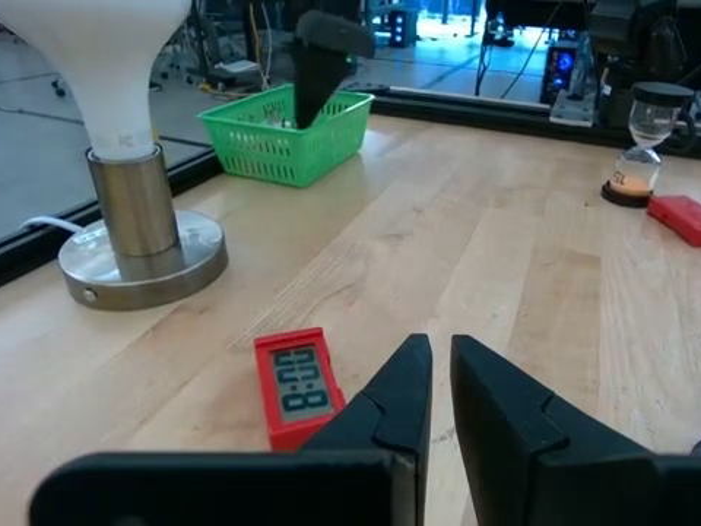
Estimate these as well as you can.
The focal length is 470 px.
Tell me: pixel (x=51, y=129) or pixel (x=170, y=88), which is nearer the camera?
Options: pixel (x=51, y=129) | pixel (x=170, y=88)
pixel (x=51, y=129)
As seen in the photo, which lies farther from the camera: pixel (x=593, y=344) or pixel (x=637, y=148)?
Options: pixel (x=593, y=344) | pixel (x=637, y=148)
pixel (x=637, y=148)
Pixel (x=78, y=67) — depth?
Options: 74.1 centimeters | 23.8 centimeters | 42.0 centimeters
23.8 centimeters
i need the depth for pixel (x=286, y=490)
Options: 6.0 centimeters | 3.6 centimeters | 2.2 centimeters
3.6 centimeters
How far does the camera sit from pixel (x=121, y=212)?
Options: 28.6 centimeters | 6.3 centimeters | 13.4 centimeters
28.6 centimeters
